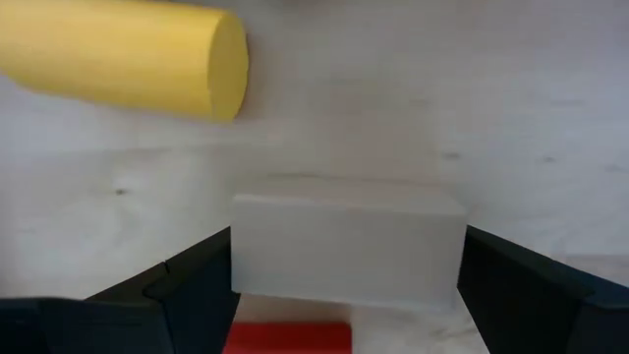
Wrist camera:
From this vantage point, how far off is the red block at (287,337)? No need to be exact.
0.12 metres.
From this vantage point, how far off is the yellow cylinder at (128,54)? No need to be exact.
0.08 metres.
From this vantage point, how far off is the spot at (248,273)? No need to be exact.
0.09 metres.
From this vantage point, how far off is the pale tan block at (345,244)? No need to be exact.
0.08 metres.
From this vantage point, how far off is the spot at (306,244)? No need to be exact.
0.08 metres.
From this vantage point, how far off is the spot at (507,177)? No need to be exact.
0.11 metres.
